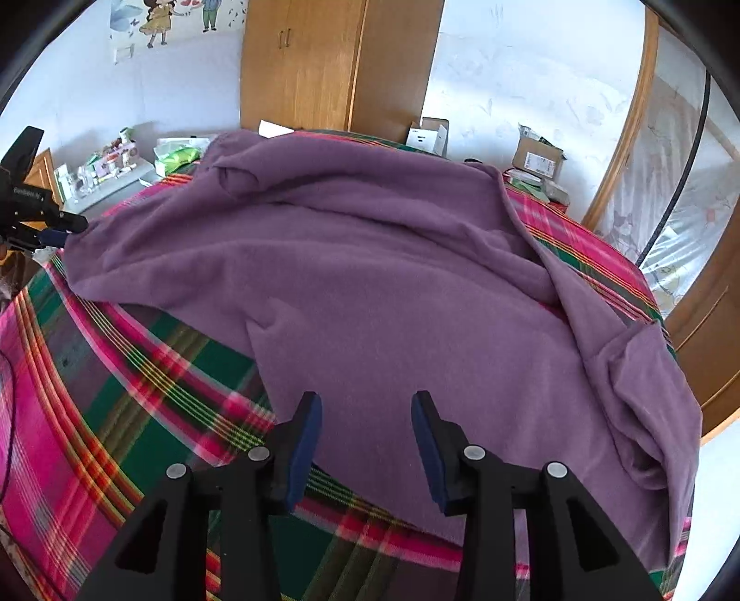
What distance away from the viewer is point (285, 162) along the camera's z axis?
0.205 meters

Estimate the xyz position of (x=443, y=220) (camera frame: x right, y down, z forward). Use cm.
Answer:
(6.0, -8.2, 20.9)

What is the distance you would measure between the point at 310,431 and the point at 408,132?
1.480 metres

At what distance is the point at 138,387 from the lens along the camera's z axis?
0.119m

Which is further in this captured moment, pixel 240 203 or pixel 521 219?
pixel 521 219

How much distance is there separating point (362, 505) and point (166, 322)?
0.157 m

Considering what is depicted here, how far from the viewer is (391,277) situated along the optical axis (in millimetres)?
171

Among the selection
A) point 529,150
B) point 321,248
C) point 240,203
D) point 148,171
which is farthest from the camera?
point 529,150

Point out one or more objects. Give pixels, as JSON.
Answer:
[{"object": "plaid bed", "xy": [115, 393]}]

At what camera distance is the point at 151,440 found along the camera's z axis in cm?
10.3

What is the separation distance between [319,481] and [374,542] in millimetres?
37

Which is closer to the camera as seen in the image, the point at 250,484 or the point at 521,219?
the point at 250,484

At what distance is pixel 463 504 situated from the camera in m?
0.063

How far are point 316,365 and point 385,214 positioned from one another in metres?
0.139

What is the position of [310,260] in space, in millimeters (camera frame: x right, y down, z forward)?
(-35, -39, 168)

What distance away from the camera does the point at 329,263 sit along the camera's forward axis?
16.9 centimetres

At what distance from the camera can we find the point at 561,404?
0.444ft

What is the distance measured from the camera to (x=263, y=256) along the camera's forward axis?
0.540 feet
